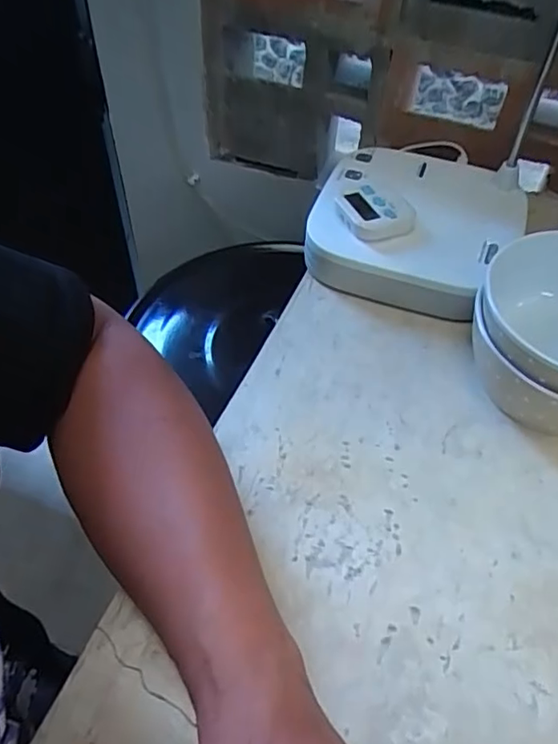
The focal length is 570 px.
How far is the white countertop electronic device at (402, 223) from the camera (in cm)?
50.8
